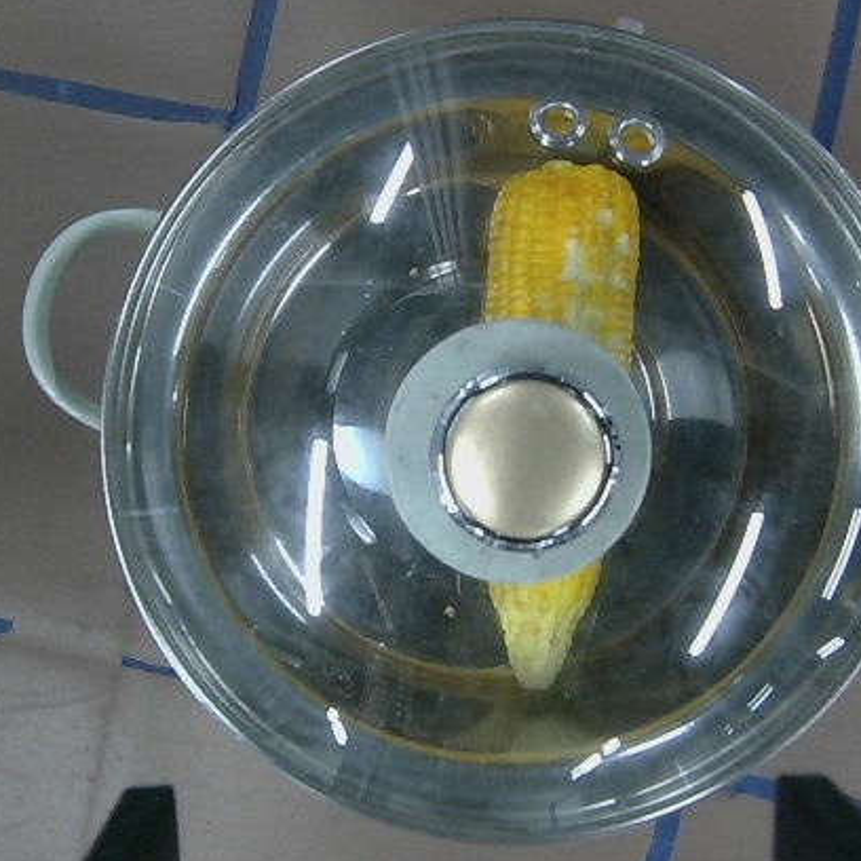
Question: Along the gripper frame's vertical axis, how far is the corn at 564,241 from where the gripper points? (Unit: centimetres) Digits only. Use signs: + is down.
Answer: -10.6

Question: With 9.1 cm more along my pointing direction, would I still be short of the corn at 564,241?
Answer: yes

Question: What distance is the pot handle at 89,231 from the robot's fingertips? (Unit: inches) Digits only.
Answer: 8.5

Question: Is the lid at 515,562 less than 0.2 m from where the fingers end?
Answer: yes

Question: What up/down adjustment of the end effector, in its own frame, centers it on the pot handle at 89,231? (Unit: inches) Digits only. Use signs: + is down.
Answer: -4.2

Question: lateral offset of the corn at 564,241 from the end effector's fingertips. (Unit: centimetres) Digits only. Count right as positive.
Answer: 4.2

